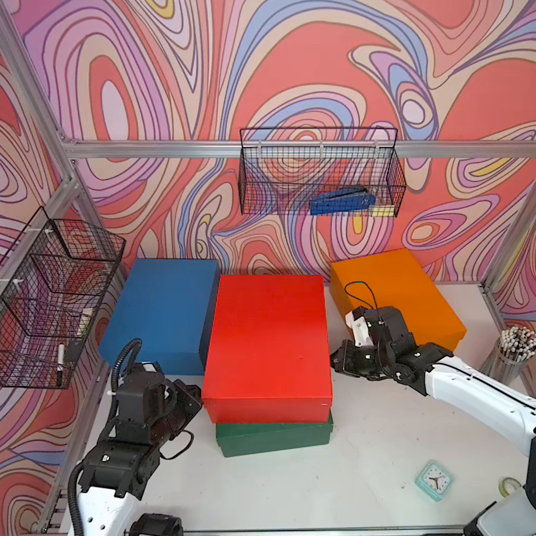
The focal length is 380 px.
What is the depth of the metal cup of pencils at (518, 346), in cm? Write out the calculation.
Endpoints: (511, 365), (526, 327)
Physical span ≈ 9.6 cm
Apparent span = √((526 − 511)² + (365 − 327)²) = 41 px
Depth = focal length × physical span / apparent span = 380 × 9.6 / 41 = 89.0 cm
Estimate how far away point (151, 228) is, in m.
1.11
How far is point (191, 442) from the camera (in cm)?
66.2
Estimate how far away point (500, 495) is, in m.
0.82
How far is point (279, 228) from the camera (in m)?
1.12
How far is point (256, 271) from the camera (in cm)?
123.2
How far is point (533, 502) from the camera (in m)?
0.49
